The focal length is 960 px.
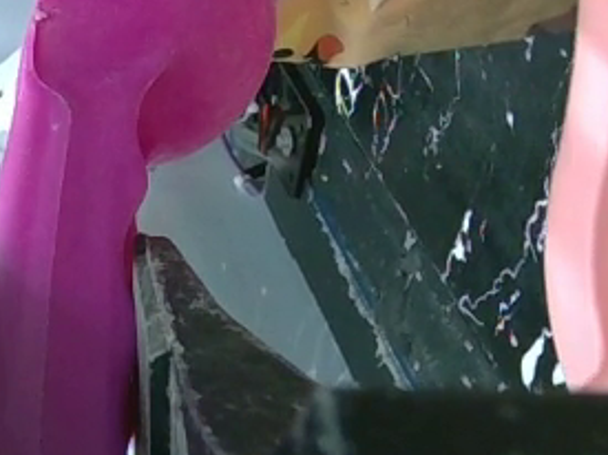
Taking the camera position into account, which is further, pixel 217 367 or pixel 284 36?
pixel 284 36

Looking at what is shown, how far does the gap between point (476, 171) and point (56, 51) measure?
303mm

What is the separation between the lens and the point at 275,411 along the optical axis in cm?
8.1

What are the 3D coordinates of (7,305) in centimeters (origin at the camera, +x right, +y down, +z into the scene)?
(-3.8, 1.0, 12.1)

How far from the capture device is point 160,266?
0.405 ft

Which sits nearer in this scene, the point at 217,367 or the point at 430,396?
the point at 430,396

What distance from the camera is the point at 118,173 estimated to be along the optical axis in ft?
0.465

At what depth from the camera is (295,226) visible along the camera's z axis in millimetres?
645

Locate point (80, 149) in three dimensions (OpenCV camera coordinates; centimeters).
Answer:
(-3.4, -1.2, 14.2)

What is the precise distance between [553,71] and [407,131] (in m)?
0.120

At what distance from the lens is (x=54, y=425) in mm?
110

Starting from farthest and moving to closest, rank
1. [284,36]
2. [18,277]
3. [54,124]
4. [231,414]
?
[284,36] → [54,124] → [18,277] → [231,414]

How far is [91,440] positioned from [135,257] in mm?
27

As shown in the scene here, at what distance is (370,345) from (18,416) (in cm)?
45.1

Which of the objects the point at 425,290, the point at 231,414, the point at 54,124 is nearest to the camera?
the point at 231,414

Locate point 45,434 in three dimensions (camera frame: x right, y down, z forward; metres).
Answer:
(-0.030, 0.024, 0.109)

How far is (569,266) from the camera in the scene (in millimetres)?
216

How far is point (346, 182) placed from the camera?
0.572 m

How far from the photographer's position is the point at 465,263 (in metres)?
0.455

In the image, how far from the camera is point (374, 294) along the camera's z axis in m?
0.549

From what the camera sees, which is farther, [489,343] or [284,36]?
[489,343]

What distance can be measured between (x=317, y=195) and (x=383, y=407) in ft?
1.891

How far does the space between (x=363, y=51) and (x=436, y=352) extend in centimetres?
20.7
